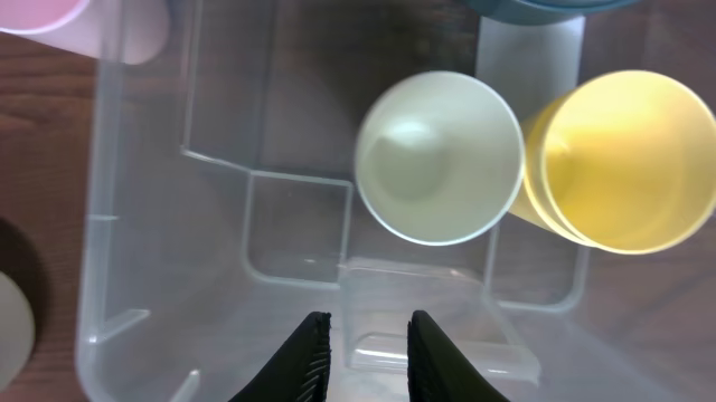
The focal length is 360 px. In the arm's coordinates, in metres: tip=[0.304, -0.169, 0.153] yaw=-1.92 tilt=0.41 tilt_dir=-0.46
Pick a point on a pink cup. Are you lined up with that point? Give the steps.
Pink cup: at (60, 22)
Where the gripper would land: (348, 240)
Gap right in the image ≈ -0.131 m
Gap up in the image ≈ 0.110 m
Image right, in the arm's axes = (cos(yaw), sin(yaw)) = (cos(-1.92), sin(-1.92)) = (-0.342, -0.940)
Image up, in the arm's axes = (-sin(yaw), cos(yaw)) = (0.940, -0.342)
Move = gap right · image right + gap up · image up = -0.131 · (-0.342, -0.940) + 0.110 · (0.940, -0.342) = (0.148, 0.086) m
New position = tip + move = (0.304, -0.169) + (0.148, 0.086) = (0.452, -0.083) m
Distance to move = √(0.148² + 0.086²) = 0.171 m
Lined up (within 0.02 m)? 0.171 ≥ 0.02, so no
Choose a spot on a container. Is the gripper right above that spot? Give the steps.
Container: at (237, 241)
Where the gripper would land: (348, 240)
Gap right in the image ≈ -0.077 m
Gap up in the image ≈ -0.001 m
Image right, in the arm's axes = (cos(yaw), sin(yaw)) = (cos(-1.92), sin(-1.92)) = (-0.342, -0.940)
Image up, in the arm's axes = (-sin(yaw), cos(yaw)) = (0.940, -0.342)
Move = gap right · image right + gap up · image up = -0.077 · (-0.342, -0.940) + (-0.001) · (0.940, -0.342) = (0.025, 0.073) m
New position = tip + move = (0.304, -0.169) + (0.025, 0.073) = (0.329, -0.096) m
Distance to move = √(0.025² + 0.073²) = 0.077 m
Lined up (within 0.02 m)? 0.077 ≥ 0.02, so no
